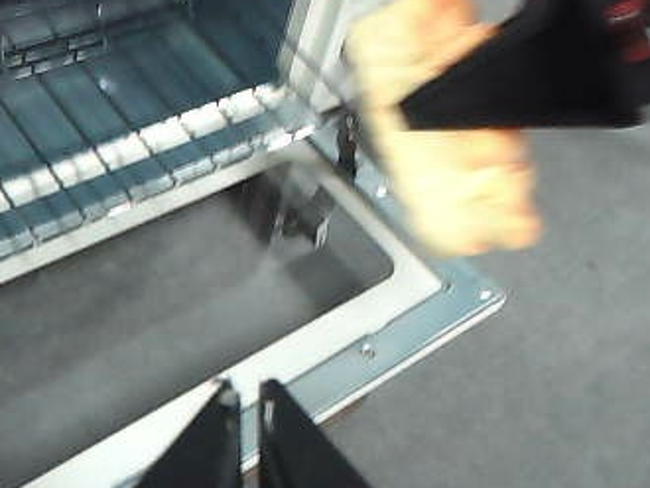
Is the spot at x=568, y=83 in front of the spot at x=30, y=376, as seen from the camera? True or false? true
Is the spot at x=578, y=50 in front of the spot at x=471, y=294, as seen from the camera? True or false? true
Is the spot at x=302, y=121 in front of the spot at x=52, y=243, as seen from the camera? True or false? false
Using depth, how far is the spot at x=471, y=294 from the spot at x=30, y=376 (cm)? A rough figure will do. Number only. 22
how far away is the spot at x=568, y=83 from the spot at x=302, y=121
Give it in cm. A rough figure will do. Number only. 23
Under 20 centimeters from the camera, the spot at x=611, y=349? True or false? false
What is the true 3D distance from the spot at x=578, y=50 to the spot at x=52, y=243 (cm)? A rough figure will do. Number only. 25
